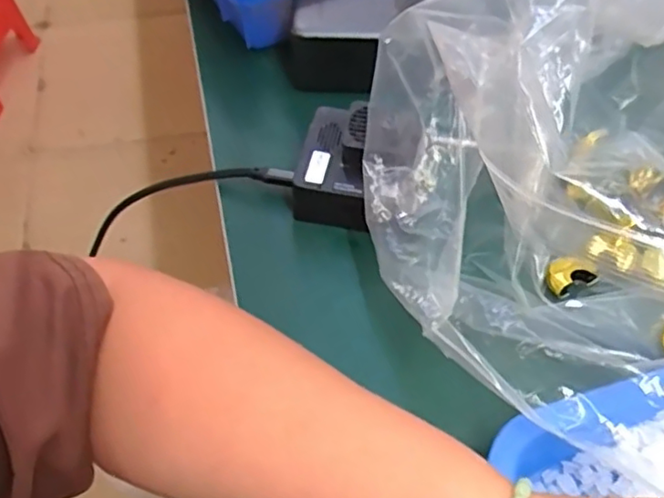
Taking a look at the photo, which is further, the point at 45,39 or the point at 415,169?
the point at 45,39

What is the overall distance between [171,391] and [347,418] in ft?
0.235

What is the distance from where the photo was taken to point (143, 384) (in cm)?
24.6

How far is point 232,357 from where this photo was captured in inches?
9.79

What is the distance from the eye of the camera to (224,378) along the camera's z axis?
244 mm

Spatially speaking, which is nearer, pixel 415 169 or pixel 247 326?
pixel 247 326

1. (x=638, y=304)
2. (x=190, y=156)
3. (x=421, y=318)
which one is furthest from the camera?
(x=190, y=156)

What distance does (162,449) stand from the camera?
24.3cm

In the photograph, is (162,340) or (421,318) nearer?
(162,340)

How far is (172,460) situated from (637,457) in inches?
8.14

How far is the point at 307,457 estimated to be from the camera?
0.225 meters

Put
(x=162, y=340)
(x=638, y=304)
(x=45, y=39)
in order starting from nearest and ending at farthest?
1. (x=162, y=340)
2. (x=638, y=304)
3. (x=45, y=39)

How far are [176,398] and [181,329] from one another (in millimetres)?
29

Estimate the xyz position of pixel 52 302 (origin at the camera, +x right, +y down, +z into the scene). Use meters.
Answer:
(-0.115, 0.022, 0.248)

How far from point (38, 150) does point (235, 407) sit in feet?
4.441

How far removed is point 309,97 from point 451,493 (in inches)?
12.04

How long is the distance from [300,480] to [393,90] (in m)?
0.202

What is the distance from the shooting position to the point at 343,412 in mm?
238

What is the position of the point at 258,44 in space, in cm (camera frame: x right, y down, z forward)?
(-5.6, -15.7, 46.4)

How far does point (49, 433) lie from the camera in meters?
0.241

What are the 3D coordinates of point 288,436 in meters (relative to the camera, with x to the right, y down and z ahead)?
(-0.016, 0.071, 0.230)

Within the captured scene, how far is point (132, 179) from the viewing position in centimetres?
142.1

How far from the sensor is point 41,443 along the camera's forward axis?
243mm
